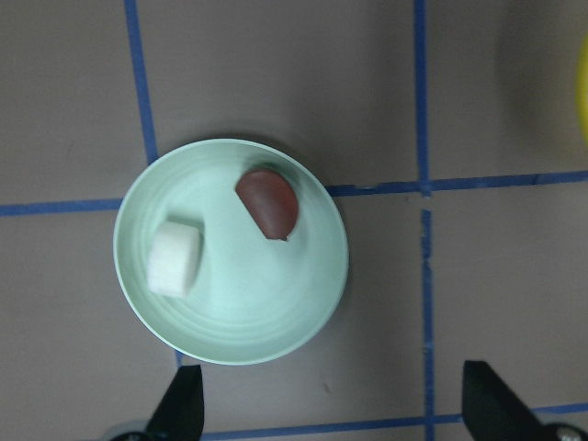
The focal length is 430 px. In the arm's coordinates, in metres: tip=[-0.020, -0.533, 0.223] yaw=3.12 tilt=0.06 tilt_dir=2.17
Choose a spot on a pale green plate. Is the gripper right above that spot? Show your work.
Pale green plate: pixel (264, 294)
Where the gripper would land: (302, 243)
Error right in the image ≈ -0.037 m
Error up in the image ≈ -0.048 m
Image right, in the arm's axes = (cos(yaw), sin(yaw)) = (cos(3.12), sin(3.12)) = (-1.000, 0.022)
Image up, in the arm's axes = (-sin(yaw), cos(yaw)) = (-0.022, -1.000)
Move = error right × image right + error up × image up = -0.037 × (-1.000, 0.022) + (-0.048) × (-0.022, -1.000) = (0.038, 0.047) m
Goal = tip + move = (-0.020, -0.533) + (0.038, 0.047) = (0.018, -0.486) m
Distance to move = √(0.038² + 0.047²) = 0.060 m
Lined up (within 0.02 m)? 0.060 ≥ 0.02, so no
